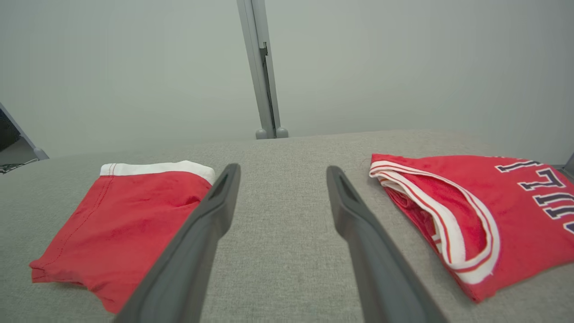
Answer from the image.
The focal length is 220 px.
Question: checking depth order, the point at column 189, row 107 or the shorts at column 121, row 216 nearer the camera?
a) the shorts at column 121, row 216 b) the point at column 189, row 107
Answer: a

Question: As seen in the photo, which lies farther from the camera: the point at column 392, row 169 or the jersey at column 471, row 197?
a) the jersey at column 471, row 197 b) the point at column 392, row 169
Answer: b

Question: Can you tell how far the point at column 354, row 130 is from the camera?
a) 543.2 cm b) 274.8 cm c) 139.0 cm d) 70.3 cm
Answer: d

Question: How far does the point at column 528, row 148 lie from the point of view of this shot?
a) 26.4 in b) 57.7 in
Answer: a

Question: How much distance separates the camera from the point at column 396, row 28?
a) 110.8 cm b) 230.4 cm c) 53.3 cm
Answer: c

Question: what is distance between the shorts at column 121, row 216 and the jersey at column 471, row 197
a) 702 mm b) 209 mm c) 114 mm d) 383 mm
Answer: d

